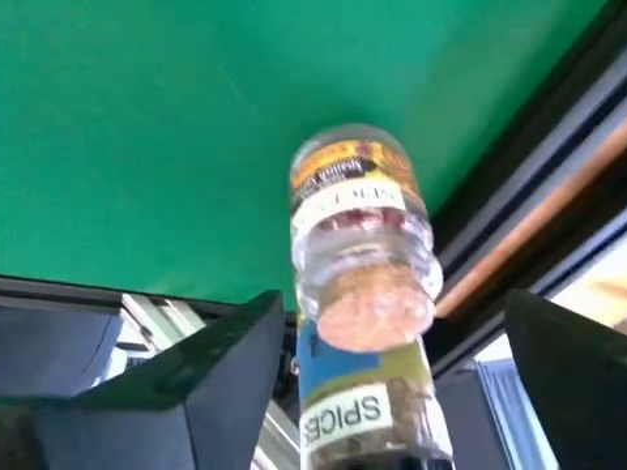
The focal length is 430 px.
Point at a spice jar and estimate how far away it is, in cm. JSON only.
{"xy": [367, 266], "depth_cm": 10.3}
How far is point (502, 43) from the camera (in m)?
0.122
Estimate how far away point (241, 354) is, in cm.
7.2
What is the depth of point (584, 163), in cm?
14.4
